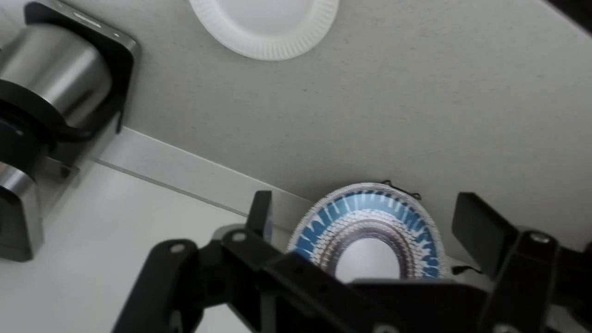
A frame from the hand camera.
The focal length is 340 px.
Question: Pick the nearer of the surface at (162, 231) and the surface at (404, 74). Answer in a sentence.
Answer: The surface at (404, 74) is in front.

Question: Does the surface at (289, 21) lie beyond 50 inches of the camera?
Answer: No.

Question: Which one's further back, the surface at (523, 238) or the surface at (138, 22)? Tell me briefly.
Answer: The surface at (138, 22), I'd say.

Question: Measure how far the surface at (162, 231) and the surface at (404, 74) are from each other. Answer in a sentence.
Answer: It's about 22.5 inches.

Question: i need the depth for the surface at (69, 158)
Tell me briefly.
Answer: 23.3 inches or so.

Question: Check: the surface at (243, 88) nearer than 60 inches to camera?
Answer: Yes.

